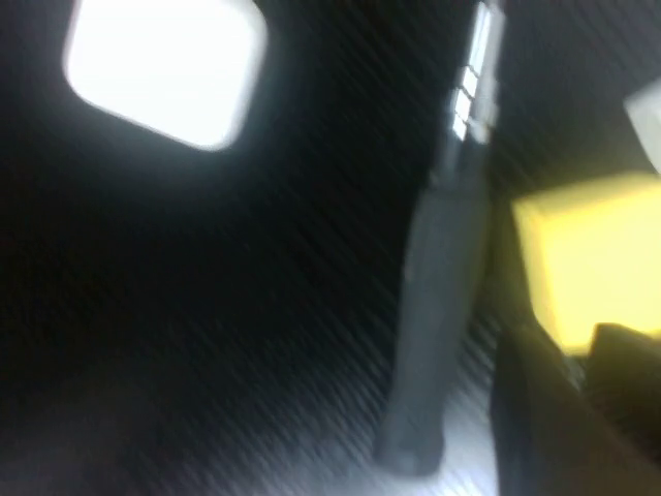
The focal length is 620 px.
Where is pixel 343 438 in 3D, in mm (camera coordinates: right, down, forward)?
(5, 56, 200)

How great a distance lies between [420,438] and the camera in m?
0.197

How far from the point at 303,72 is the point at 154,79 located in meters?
0.045

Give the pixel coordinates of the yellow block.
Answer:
(589, 258)

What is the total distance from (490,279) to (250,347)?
7.7cm

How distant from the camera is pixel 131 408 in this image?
0.677ft

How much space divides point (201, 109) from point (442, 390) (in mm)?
112

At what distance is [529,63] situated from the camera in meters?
0.179

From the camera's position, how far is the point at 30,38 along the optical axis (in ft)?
0.639

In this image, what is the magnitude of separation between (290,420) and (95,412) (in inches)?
2.56

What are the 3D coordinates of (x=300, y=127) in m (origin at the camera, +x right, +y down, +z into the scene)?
(-0.009, -0.040, 0.189)

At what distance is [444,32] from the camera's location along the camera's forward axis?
0.593ft

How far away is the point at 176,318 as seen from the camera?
0.659 ft

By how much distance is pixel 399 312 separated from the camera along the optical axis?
0.633 feet

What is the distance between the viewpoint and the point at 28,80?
197 mm
